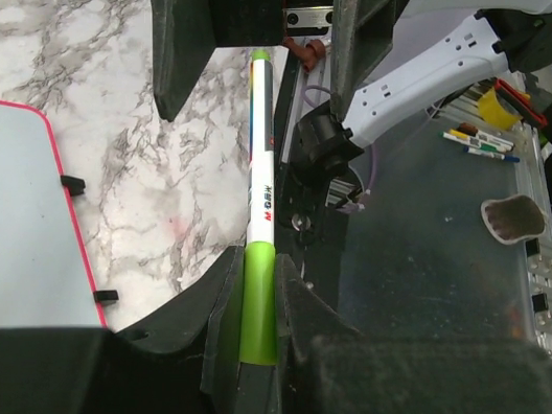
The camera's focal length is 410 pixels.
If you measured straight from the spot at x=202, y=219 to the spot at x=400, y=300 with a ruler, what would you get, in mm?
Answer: Approximately 329 millimetres.
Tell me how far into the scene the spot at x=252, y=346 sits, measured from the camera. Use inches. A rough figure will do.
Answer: Approximately 5 inches.
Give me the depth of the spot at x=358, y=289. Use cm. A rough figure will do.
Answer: Approximately 61 centimetres.
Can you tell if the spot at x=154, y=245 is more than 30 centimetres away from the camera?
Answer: Yes.
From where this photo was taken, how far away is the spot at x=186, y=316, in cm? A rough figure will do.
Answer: Approximately 9 centimetres.
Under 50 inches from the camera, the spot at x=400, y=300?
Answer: Yes.
